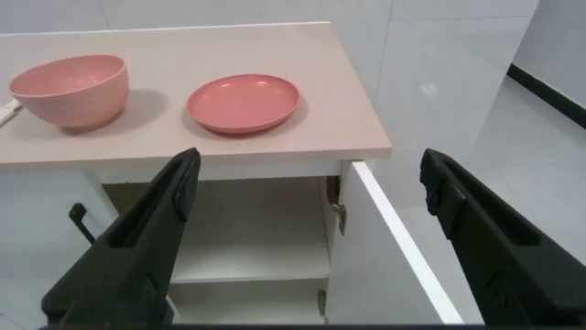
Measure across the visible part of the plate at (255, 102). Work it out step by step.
Real size ≈ 16.7 cm
Opposite edges: (187, 107), (299, 99)
Size in pixels = √((299 − 187)² + (107 − 99)²) = 112 px
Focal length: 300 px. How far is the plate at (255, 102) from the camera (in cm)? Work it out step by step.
Depth = focal length × real size ÷ size in pixels = 300 × 16.7 ÷ 112 = 44.7 cm
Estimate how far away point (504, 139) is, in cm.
151.9
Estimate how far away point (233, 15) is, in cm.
81.0
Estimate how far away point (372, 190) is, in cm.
35.5
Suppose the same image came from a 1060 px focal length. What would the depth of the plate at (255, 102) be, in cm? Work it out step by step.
Depth = focal length × real size ÷ size in pixels = 1060 × 16.7 ÷ 112 = 158.1 cm
